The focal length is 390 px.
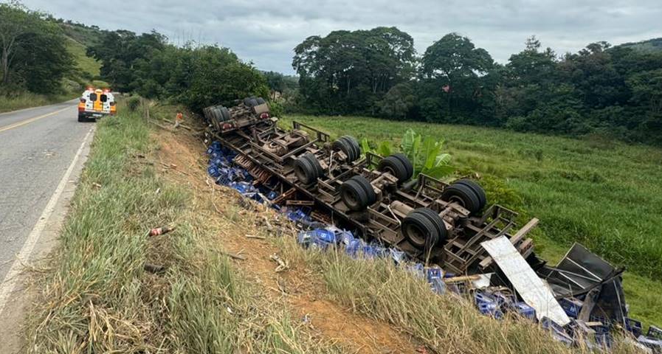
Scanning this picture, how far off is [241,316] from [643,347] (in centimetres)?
390

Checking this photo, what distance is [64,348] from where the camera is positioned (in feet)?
8.45

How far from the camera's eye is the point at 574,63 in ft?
157

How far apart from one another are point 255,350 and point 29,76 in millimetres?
43022

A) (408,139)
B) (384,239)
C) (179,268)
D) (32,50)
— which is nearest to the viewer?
(179,268)

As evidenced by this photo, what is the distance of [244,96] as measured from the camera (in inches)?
667

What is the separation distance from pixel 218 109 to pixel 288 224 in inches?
286

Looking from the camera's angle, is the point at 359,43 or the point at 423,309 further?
the point at 359,43

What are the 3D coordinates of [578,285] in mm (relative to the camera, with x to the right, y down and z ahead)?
(4679, 2054, 7267)

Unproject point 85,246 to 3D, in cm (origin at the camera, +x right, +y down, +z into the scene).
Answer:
(-238, 68, 375)

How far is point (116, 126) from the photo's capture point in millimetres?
12532

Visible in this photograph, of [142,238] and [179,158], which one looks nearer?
[142,238]

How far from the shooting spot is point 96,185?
6.12 metres

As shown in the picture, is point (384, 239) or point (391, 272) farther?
point (384, 239)

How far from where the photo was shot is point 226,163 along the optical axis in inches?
534

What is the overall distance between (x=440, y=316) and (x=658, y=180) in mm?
21815

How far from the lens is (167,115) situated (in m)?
16.9

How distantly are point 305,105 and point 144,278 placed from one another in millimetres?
55226

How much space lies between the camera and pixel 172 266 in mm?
3794

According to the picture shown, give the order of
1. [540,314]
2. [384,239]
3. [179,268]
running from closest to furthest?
[179,268], [540,314], [384,239]

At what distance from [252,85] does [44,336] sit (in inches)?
605

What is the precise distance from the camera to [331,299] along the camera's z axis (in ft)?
13.7

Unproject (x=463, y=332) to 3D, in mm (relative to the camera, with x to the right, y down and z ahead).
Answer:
(1216, 1429, 3527)
